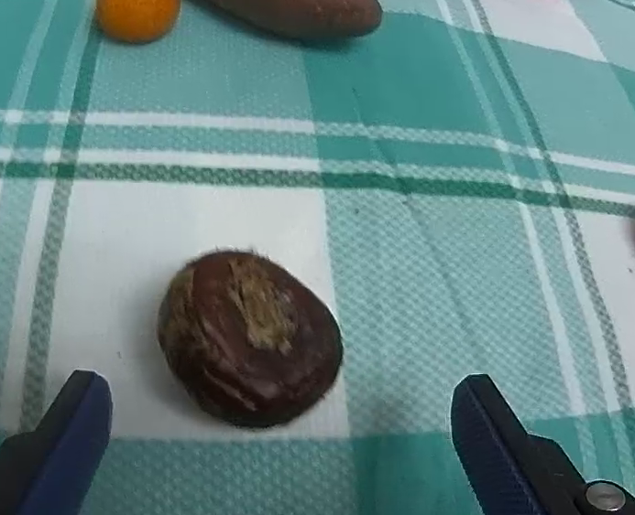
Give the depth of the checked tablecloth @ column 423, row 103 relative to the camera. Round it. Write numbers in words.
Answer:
Twenty centimetres
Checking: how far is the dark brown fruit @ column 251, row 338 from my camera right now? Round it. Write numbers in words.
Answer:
Twelve centimetres
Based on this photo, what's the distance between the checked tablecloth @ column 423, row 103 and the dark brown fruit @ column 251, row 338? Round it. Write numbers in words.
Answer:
Twelve centimetres
